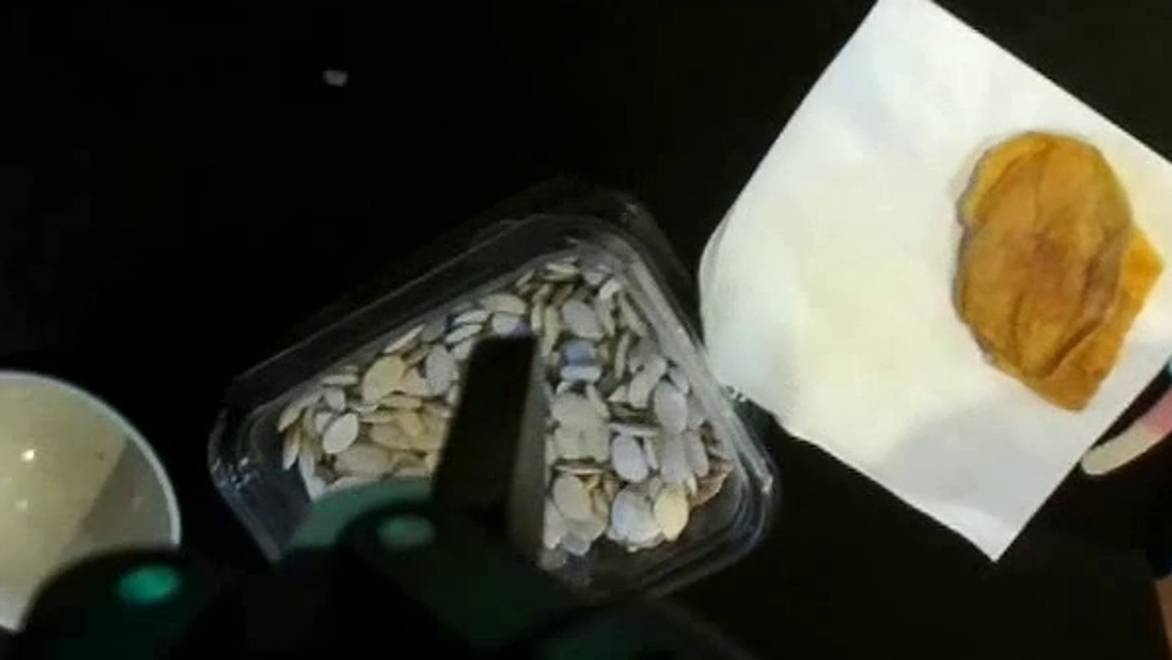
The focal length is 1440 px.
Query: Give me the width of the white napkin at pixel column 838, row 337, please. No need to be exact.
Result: 166 mm
